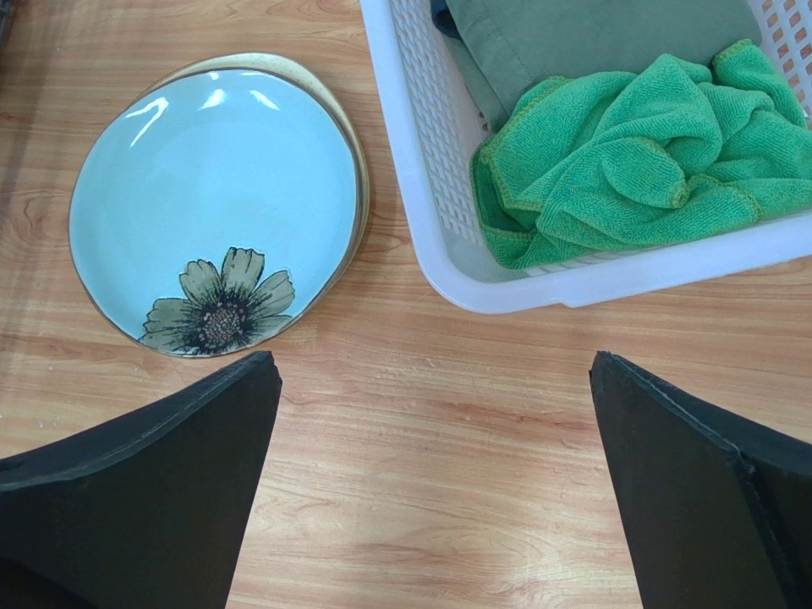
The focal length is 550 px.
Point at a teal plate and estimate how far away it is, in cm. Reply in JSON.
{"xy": [214, 209], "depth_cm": 37.5}
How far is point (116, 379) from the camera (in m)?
0.39
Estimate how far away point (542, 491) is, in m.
0.34
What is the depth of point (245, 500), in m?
0.13
